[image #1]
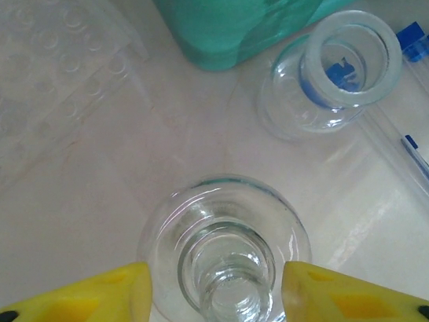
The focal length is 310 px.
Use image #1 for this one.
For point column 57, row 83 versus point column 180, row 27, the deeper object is point column 57, row 83.
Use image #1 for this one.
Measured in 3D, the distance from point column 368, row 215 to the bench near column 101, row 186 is 160 mm.
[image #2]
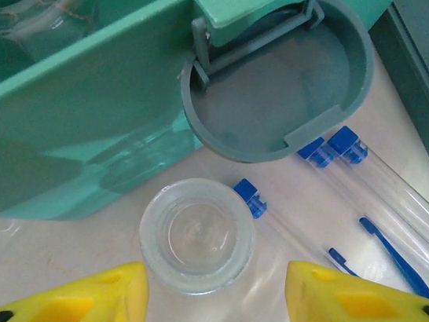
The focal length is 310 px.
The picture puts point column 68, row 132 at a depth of 78 mm.
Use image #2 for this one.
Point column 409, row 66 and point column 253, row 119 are 144 mm apart.
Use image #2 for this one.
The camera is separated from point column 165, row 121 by 108 mm.
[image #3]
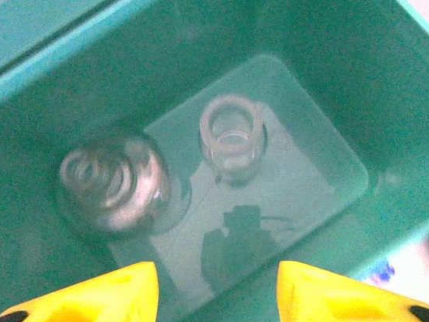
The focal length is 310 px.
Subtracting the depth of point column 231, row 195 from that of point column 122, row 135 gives -38 mm.
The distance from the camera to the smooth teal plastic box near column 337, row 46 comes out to 185 mm.
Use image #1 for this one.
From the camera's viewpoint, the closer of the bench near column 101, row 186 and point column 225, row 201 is point column 225, row 201.
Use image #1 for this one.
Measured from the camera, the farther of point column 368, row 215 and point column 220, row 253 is point column 368, row 215.
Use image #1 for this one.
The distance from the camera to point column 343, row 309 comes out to 71 mm.
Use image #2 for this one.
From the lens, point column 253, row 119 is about 75 mm away.
